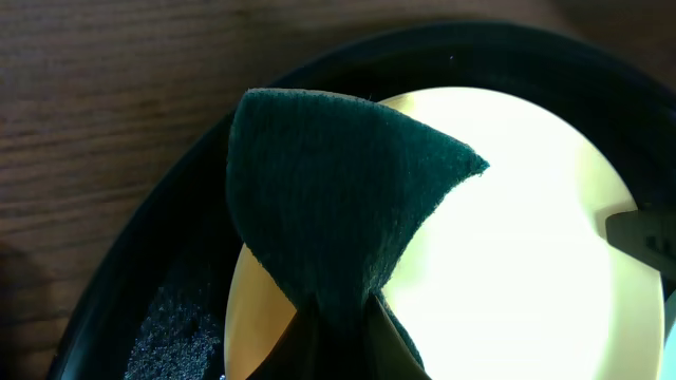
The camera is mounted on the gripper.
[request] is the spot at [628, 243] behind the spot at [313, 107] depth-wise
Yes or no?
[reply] yes
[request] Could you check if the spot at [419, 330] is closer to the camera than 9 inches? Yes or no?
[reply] yes
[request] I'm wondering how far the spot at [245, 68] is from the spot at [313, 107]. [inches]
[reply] 2.9 inches
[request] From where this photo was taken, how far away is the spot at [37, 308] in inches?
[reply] 4.8 inches
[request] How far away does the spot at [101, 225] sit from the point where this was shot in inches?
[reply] 5.1 inches
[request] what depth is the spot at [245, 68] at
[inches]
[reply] 5.9 inches
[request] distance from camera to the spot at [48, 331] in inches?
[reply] 4.8 inches
